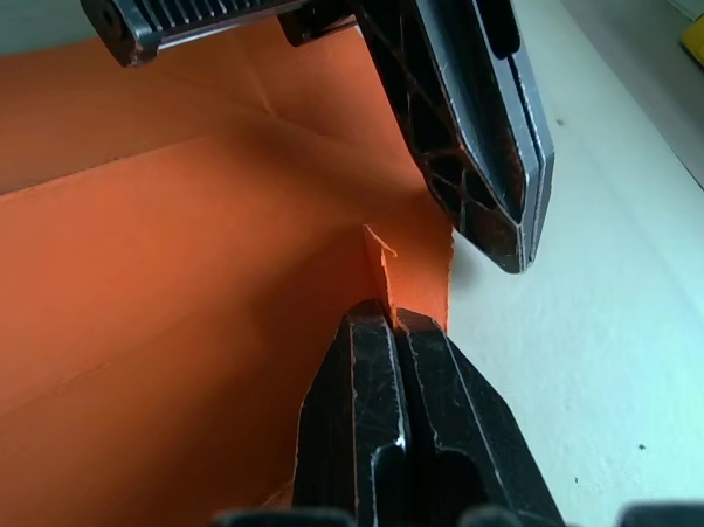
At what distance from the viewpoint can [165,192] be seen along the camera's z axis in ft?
0.357

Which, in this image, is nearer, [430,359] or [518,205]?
[430,359]

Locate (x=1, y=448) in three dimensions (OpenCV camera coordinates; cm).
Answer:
(-6.1, 3.2, 7.9)

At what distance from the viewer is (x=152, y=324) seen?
9.5 centimetres

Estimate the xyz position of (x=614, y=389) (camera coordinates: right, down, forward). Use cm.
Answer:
(7.0, 3.4, 12.1)

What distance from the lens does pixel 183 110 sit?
4.75 inches

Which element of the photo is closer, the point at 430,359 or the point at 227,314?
the point at 430,359

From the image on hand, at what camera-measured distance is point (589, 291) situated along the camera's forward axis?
0.136 metres

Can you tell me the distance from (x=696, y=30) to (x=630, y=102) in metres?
0.082

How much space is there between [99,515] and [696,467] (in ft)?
0.455

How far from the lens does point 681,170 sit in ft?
0.610

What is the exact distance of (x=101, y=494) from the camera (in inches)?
3.12

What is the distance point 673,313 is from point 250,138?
0.459ft

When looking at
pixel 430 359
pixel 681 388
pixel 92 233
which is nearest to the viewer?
pixel 430 359

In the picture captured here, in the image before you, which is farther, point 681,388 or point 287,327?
point 681,388

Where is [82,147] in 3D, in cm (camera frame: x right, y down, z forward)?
(-6.4, -2.8, 10.8)

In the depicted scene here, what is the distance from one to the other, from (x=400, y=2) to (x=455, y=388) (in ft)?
0.244

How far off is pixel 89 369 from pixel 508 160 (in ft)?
0.318

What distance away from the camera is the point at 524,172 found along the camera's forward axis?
3.93 inches

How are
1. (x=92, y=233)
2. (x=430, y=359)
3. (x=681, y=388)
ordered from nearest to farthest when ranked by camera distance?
(x=430, y=359) → (x=92, y=233) → (x=681, y=388)

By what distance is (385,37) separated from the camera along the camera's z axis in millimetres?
96

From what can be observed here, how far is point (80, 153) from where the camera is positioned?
0.107 m

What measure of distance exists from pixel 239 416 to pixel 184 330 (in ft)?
0.071
